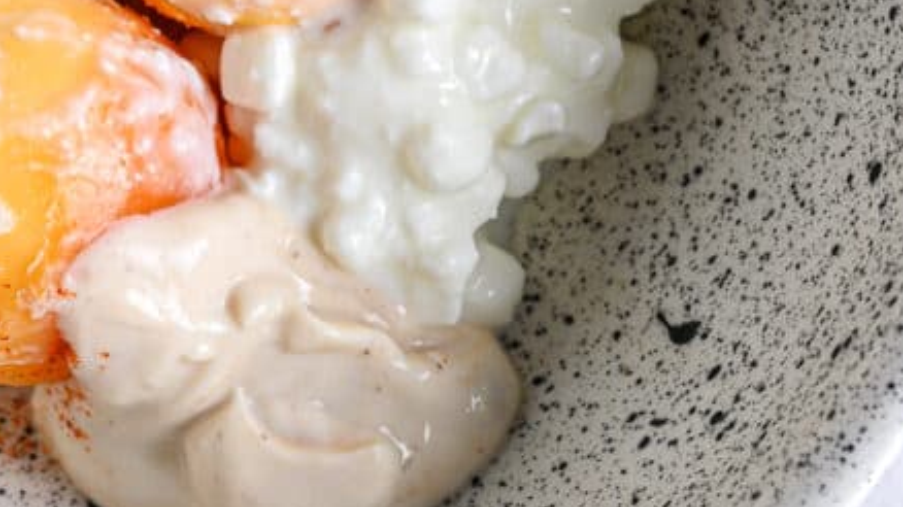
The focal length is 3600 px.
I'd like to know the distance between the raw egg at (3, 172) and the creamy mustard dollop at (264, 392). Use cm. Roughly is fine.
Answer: 4 cm.
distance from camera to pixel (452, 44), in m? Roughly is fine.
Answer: 0.38 m.
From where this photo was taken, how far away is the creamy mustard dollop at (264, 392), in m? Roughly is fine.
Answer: 0.38 m.
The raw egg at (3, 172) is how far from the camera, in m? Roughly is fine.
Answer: 0.38 m.
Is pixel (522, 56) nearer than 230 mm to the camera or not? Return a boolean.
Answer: False
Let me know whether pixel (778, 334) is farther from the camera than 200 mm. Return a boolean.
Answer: True
